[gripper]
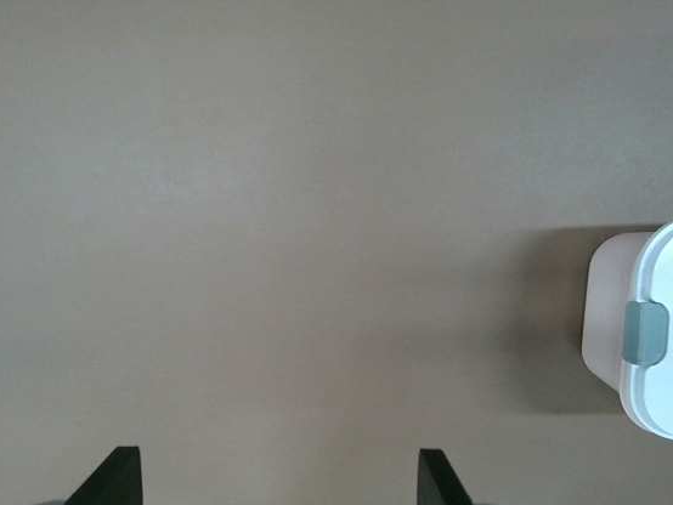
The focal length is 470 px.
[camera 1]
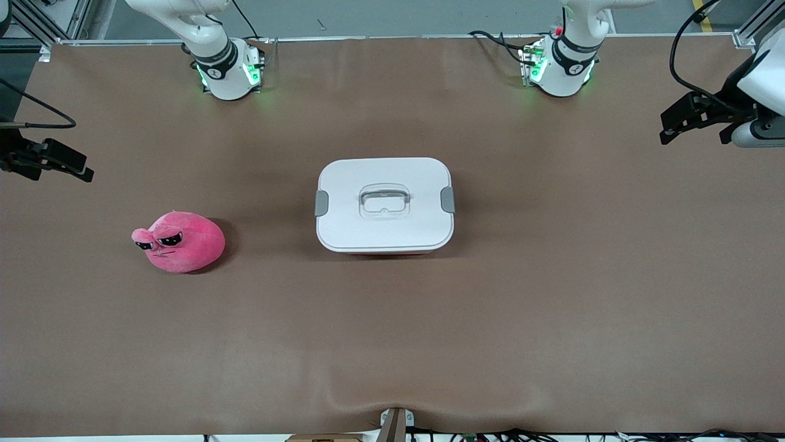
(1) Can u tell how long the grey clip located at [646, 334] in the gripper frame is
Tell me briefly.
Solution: Probably 2.7 inches.
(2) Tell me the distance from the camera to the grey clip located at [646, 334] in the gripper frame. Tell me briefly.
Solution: About 18.6 inches from the camera.
